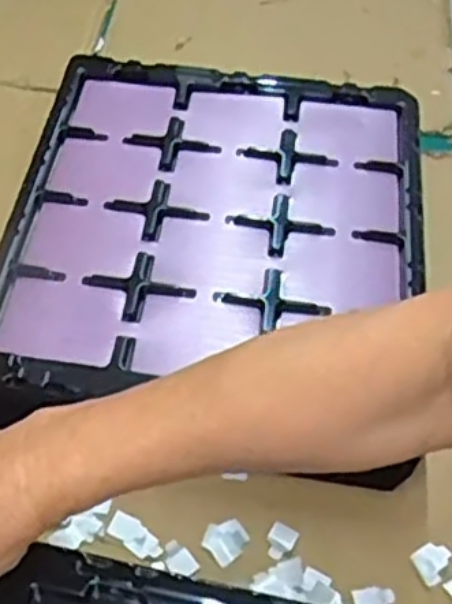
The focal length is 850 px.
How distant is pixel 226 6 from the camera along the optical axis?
925mm

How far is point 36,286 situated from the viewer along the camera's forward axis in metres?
0.64

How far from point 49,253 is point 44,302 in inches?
1.78

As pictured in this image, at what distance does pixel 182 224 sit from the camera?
0.69 metres

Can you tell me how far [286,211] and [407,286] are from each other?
4.56 inches

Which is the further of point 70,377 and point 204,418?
point 70,377

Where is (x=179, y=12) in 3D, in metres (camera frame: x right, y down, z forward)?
(-0.050, -0.316, 0.906)

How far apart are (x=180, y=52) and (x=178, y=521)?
0.50 m

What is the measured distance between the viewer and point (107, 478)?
39.9 cm

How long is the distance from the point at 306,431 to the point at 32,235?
352mm

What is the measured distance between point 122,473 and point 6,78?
56.9 cm

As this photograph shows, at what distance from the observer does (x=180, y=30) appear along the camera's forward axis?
35.22 inches

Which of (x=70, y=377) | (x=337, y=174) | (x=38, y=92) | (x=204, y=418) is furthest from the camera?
(x=38, y=92)

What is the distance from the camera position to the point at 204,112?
757mm

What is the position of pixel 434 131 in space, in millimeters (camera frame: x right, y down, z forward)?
(209, -171, 857)

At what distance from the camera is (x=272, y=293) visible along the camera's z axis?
0.65 m

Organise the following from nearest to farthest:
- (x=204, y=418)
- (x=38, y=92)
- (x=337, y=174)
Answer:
(x=204, y=418), (x=337, y=174), (x=38, y=92)

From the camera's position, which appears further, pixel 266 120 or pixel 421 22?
pixel 421 22

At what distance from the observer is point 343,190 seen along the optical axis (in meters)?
0.73

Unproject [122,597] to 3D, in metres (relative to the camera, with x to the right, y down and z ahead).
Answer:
(-0.058, 0.165, 0.480)

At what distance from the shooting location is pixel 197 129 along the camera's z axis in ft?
2.46

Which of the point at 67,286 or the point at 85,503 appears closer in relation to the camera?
the point at 85,503

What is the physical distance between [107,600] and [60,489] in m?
0.11
